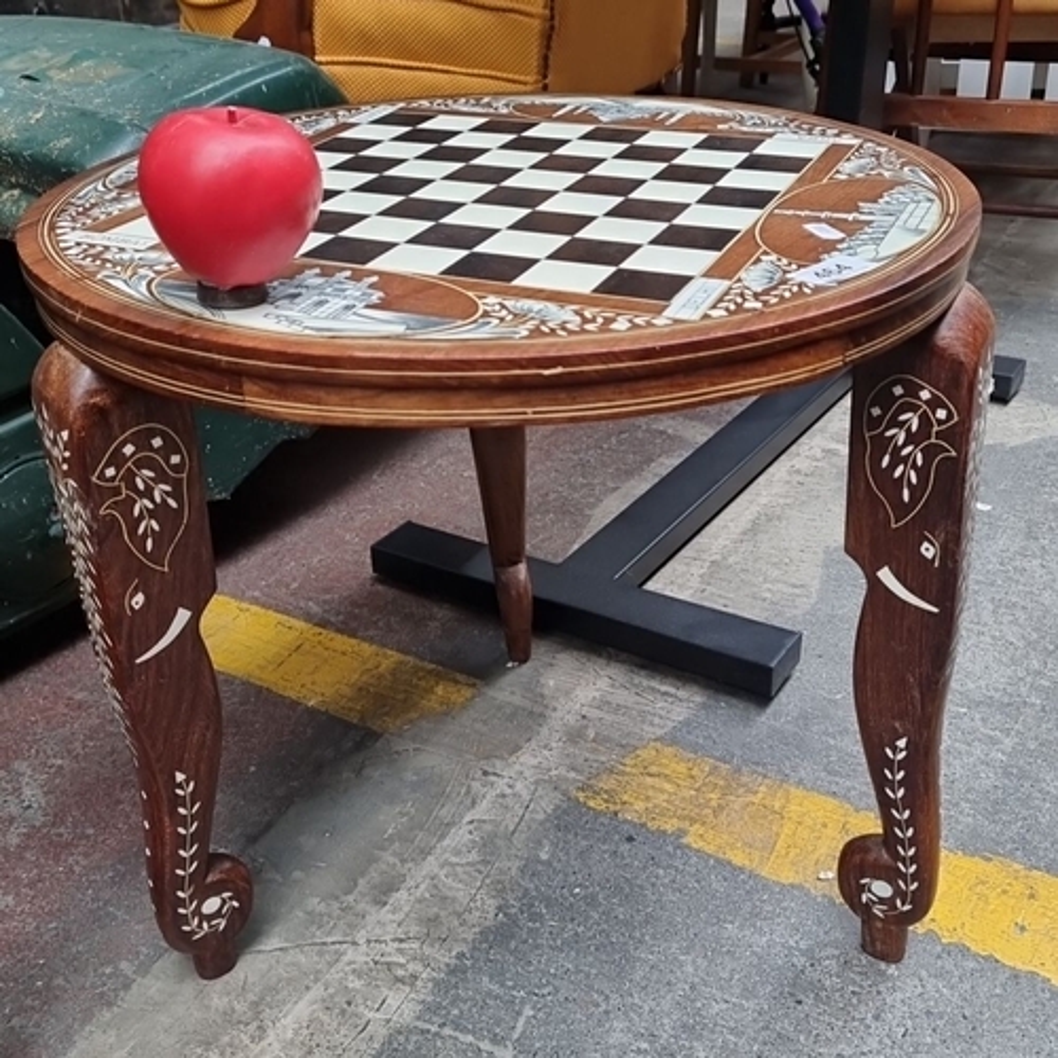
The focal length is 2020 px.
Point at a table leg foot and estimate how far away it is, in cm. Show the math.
Location: (908, 599)
Edges: (883, 955), (965, 288)
Span in the image = √((965 - 883)² + (955 - 288)²) = 672 px
Physical span ≈ 42.7 cm
Distance from the camera = focal length · physical span / span in the image = 2020 · 42.7 / 672 = 128.4 cm
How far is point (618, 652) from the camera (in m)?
1.80
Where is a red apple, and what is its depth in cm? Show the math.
Location: (229, 191)
Edges: (163, 119), (290, 259)
Span in the image = √((290 - 163)² + (259 - 119)²) = 189 px
Physical span ≈ 10.5 cm
Distance from the camera = focal length · physical span / span in the image = 2020 · 10.5 / 189 = 112.2 cm
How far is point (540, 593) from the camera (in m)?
1.82
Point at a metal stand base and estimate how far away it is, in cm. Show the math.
Location: (650, 546)
Edges: (390, 578), (1018, 388)
Span in the image = √((1018 - 390)² + (578 - 388)²) = 656 px
Physical span ≈ 61.1 cm
Distance from the camera = focal length · physical span / span in the image = 2020 · 61.1 / 656 = 188.1 cm
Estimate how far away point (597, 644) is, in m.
1.80
